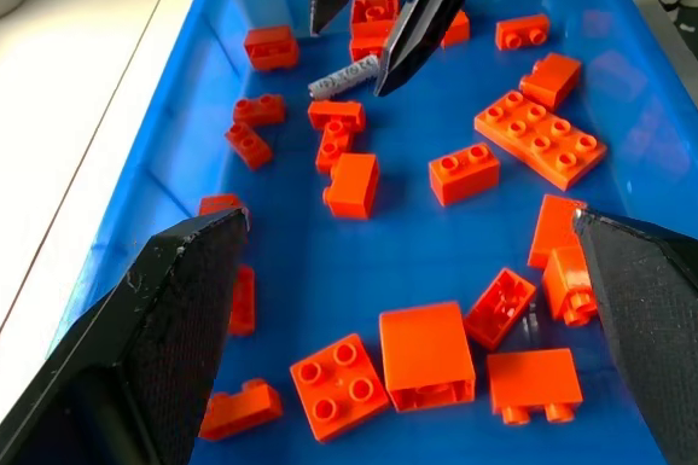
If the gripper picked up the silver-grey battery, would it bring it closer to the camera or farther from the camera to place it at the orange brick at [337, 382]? closer
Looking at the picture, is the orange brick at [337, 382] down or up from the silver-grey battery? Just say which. down
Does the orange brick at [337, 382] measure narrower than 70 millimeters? Yes
